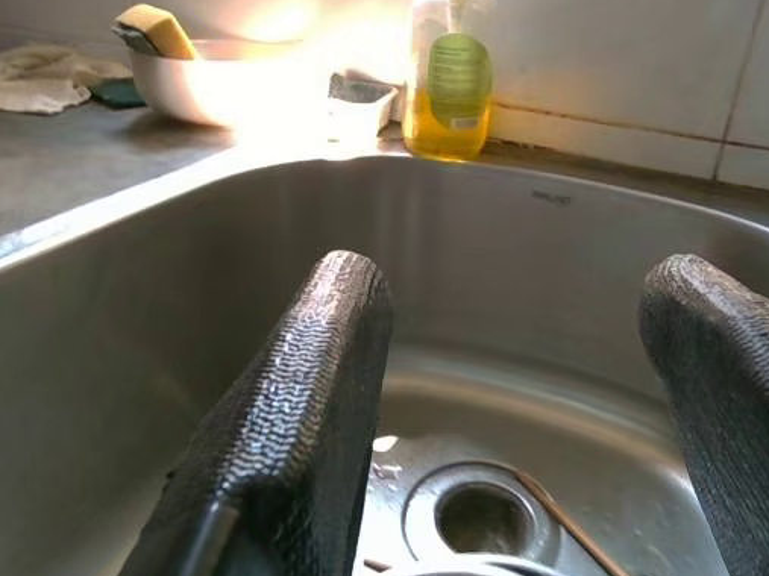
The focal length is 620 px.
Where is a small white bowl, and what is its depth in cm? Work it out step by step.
Position in the image: (243, 82)
Edges: (135, 84), (323, 84)
Size in pixels = 323 − 135 = 188 px
Physical size ≈ 15.2 cm
Distance from the camera = focal length × physical size ÷ size in pixels = 620 × 15.2 ÷ 188 = 50.1 cm
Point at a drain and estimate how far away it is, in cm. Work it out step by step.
Position in the image: (480, 517)
Edges: (436, 519), (530, 519)
Size in pixels = 530 − 436 = 94 px
Physical size ≈ 6.6 cm
Distance from the camera = focal length × physical size ÷ size in pixels = 620 × 6.6 ÷ 94 = 43.5 cm
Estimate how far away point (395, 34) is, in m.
0.529
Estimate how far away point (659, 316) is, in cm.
9.7
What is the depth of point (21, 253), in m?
0.284
